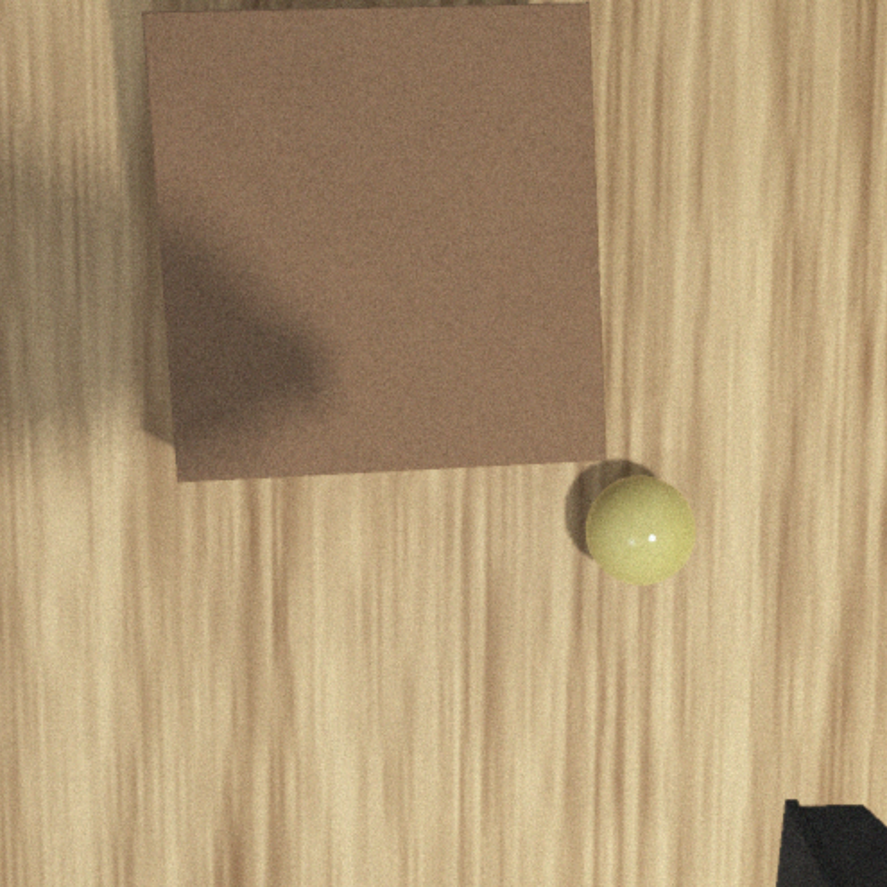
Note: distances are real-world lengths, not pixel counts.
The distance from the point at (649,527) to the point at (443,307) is 104 mm.
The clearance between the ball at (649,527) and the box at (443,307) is 14 mm.
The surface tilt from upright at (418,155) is 90 deg.
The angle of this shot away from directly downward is 3 deg.
